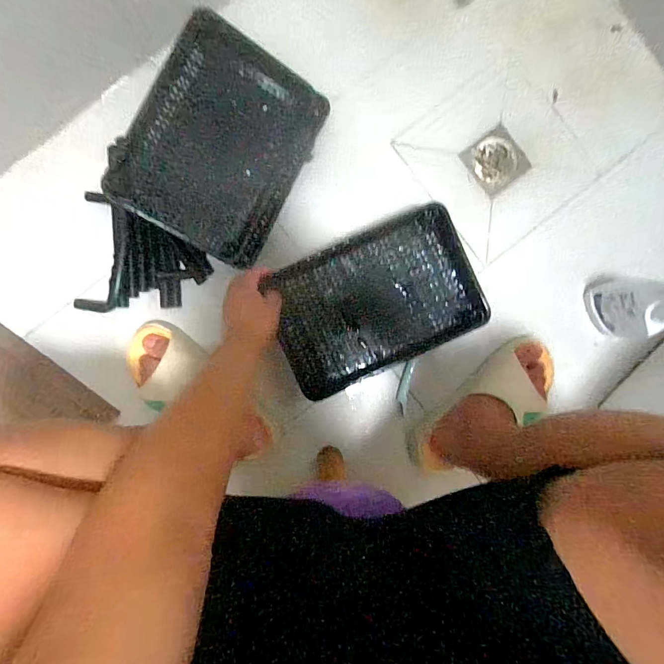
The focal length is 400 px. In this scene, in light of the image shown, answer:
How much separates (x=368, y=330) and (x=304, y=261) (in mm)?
156

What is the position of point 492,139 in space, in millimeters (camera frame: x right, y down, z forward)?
(291, -349, 717)

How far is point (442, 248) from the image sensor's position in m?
0.666

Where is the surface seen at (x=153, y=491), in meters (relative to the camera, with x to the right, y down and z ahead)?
(-0.145, 0.130, 0.322)

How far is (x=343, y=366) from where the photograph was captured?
667mm

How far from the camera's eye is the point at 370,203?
0.763m

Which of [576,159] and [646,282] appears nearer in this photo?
[646,282]

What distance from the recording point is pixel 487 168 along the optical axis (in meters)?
0.722

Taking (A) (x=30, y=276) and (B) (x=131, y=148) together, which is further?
(A) (x=30, y=276)

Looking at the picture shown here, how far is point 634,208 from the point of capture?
2.227 ft

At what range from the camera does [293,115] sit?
64.8 cm

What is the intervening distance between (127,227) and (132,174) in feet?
0.295

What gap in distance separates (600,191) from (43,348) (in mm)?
1031

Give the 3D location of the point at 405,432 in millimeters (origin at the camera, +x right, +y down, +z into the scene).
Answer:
(131, 180, 707)

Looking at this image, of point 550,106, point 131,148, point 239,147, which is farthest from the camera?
point 550,106

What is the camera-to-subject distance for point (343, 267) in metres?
0.660

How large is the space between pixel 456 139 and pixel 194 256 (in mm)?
515

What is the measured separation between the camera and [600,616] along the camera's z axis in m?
0.283

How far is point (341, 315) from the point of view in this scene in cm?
66.9

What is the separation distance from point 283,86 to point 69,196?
1.436ft

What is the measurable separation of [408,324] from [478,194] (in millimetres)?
283

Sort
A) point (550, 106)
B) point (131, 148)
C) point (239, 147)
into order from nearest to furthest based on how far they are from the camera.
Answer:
point (131, 148) < point (239, 147) < point (550, 106)

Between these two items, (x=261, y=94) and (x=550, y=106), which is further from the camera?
(x=550, y=106)
